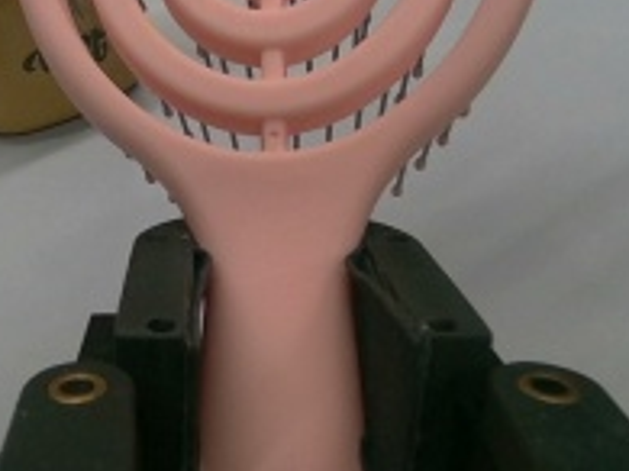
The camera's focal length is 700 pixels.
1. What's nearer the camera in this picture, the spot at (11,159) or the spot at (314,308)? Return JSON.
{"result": "spot at (314,308)"}
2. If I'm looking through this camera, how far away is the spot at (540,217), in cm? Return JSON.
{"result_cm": 25.6}
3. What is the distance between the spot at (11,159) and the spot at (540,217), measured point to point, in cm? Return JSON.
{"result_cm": 19.1}
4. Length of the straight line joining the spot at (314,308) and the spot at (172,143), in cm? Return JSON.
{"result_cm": 2.7}
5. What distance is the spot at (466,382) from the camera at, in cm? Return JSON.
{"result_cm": 6.9}
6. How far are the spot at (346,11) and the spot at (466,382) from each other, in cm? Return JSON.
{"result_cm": 4.7}
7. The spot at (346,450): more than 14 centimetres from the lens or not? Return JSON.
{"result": false}
